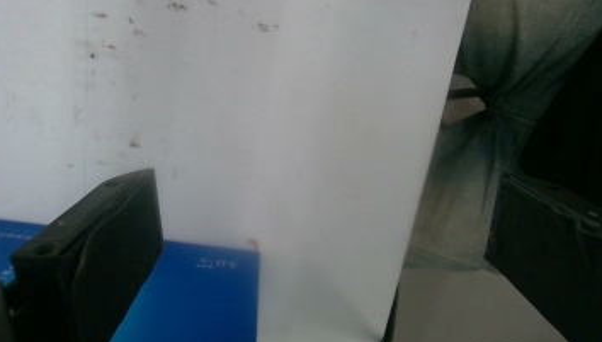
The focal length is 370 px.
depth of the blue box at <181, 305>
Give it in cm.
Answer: 25.3 cm
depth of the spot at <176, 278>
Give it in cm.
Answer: 28.1 cm
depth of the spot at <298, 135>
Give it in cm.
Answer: 31.6 cm
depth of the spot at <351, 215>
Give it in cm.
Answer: 34.2 cm
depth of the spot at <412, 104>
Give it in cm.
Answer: 31.8 cm
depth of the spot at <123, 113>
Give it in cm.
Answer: 29.6 cm
